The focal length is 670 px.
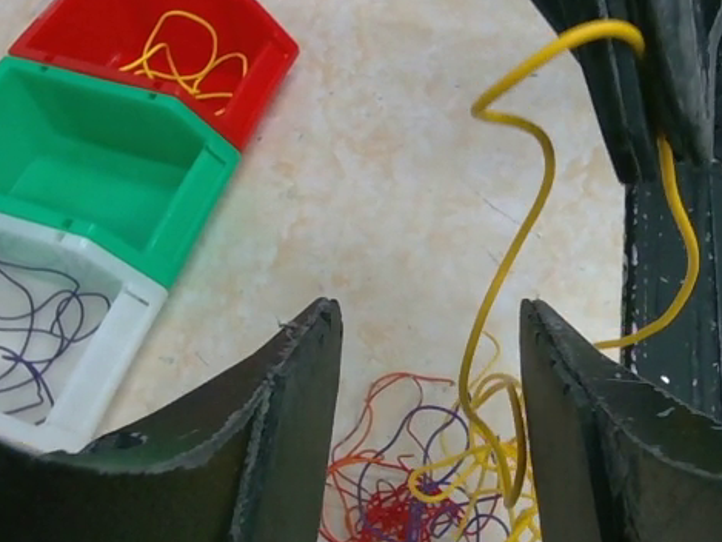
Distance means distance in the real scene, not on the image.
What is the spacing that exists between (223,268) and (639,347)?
30.8 cm

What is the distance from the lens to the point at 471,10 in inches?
24.53

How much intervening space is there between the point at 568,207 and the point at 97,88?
0.365 m

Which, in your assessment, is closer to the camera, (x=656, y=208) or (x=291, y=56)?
(x=656, y=208)

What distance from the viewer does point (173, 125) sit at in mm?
497

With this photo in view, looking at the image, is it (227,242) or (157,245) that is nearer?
(157,245)

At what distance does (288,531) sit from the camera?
99 millimetres

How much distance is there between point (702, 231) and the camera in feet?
1.624

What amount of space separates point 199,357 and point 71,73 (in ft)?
0.751

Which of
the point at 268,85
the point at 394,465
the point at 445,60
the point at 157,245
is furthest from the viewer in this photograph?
the point at 445,60

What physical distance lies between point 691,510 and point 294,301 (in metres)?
0.449

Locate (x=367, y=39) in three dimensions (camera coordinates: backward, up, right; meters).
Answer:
(-0.610, 0.216, 0.006)

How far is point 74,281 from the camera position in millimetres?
477

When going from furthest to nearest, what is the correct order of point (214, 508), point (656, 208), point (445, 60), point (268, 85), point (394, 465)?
point (445, 60) > point (268, 85) > point (656, 208) > point (394, 465) > point (214, 508)

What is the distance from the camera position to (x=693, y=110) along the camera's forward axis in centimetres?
9.0

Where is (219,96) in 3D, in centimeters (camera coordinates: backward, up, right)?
(-57.6, 15.0, -12.0)

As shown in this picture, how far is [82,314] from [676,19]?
0.474m

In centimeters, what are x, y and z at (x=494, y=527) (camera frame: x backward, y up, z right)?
(-41.5, -15.9, 8.4)

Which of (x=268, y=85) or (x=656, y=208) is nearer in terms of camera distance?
(x=656, y=208)

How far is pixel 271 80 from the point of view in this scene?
0.549 m

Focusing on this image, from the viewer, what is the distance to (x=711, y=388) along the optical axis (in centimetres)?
44.1

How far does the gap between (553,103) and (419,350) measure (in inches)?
10.10

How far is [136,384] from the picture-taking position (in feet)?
1.547
